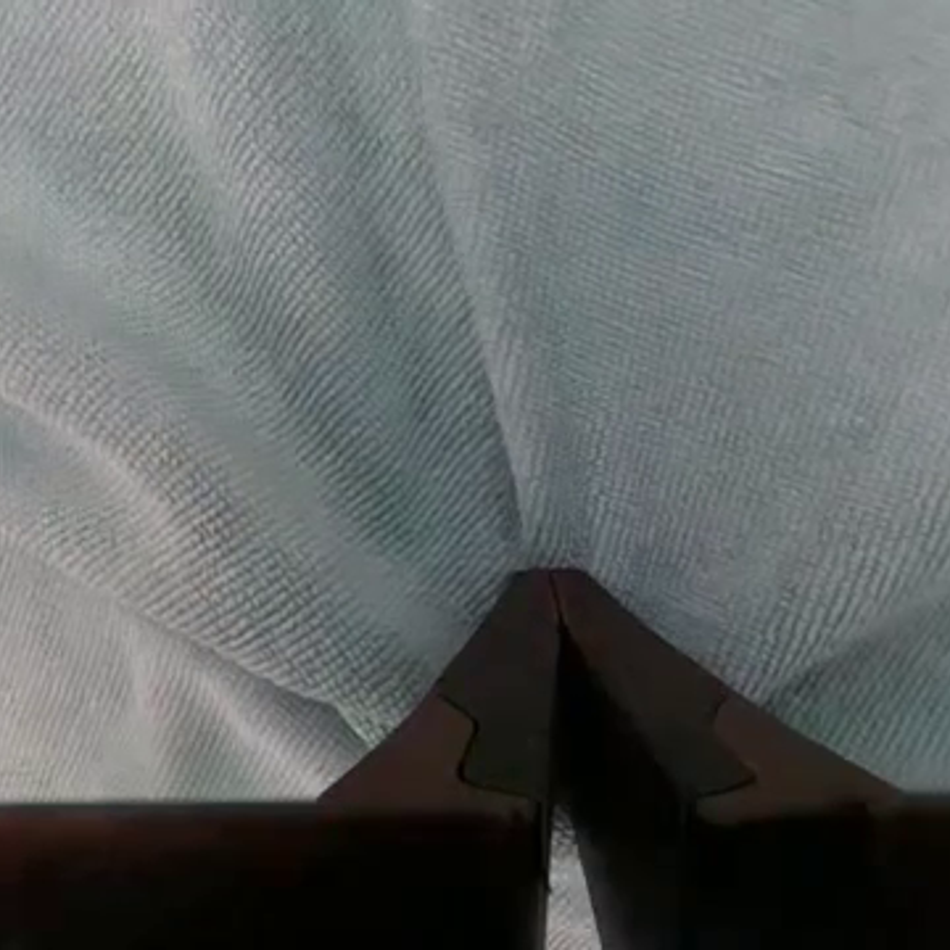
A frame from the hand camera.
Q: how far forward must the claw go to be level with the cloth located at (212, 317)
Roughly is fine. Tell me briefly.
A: Roughly 9mm ahead of the tips.
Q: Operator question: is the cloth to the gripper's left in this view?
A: Yes.
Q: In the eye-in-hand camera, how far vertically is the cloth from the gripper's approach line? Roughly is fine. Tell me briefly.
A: Jog 37mm up.
